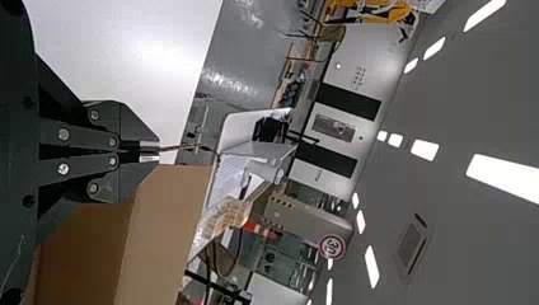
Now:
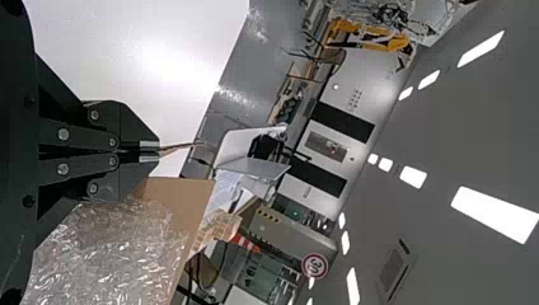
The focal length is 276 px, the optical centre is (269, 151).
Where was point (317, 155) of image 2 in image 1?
[325, 137]
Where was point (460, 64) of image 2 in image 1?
[467, 27]
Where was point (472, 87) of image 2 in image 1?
[481, 50]
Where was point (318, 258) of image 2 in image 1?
[334, 239]
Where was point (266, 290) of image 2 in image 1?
[286, 274]
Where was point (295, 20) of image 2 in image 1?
[290, 0]
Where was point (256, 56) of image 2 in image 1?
[253, 40]
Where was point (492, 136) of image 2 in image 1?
[506, 99]
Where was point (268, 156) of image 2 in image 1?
[274, 139]
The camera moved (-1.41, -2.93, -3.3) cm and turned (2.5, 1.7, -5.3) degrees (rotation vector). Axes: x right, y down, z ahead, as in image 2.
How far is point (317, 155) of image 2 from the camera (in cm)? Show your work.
Same point in image 1: (325, 137)
Lens distortion: small
Corrected for the turn = (325, 137) rotated by (-2.5, -1.7, 5.3) degrees = (317, 154)
Disparity in y = 154 - 155 = -1 px, too small to triangulate
Estimated depth ≈ 972.4 cm
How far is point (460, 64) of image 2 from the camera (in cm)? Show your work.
Same point in image 1: (467, 27)
Lens distortion: small
Corrected for the turn = (467, 27) rotated by (-2.5, -1.7, 5.3) degrees = (461, 61)
Disparity in y = 61 - 64 = -3 px, too small to triangulate
Estimated depth ≈ 539.6 cm
